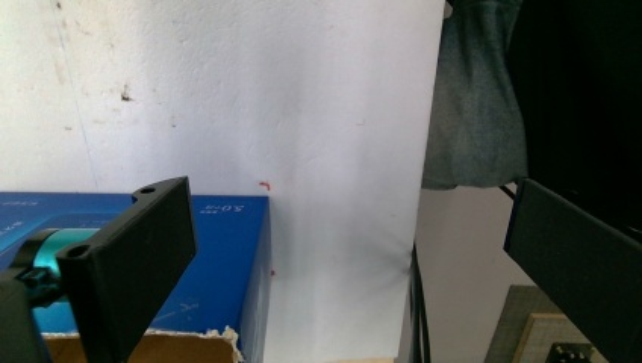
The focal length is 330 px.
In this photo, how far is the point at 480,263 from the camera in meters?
1.10

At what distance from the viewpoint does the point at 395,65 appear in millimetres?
272

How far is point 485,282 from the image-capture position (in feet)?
3.72

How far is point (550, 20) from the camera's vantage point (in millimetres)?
299

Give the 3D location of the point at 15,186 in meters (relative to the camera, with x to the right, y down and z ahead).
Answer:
(-0.271, 0.005, 0.290)

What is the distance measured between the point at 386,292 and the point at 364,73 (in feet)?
0.74

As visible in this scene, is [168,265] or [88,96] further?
[88,96]

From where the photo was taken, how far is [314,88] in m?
0.28

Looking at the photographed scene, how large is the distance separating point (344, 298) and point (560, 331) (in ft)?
4.20

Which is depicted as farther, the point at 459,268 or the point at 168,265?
the point at 459,268

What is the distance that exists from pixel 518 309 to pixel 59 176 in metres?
1.39

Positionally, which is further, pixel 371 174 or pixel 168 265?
pixel 371 174

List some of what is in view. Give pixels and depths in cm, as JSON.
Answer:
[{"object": "blue box", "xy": [220, 256], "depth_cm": 20.9}]

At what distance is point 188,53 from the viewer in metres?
0.26

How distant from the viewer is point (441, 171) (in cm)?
38.3

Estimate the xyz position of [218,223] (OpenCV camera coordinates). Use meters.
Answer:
(-0.078, 0.032, 0.250)

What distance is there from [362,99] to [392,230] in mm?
132

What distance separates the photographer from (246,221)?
10.06 inches
